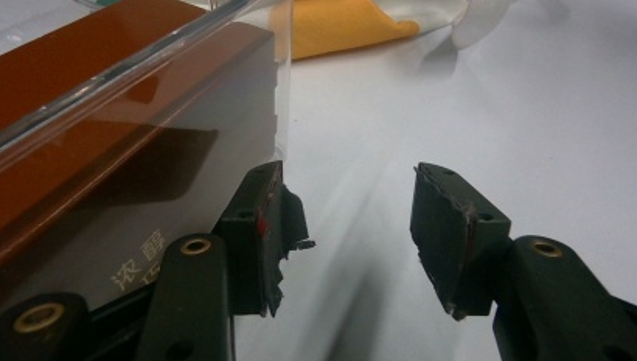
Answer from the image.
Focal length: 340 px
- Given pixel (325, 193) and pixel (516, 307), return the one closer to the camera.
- pixel (516, 307)
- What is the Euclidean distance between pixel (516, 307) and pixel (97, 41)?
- 11.6 cm
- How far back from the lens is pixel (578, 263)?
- 6.0 cm
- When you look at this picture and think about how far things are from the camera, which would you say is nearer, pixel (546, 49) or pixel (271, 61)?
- pixel (271, 61)
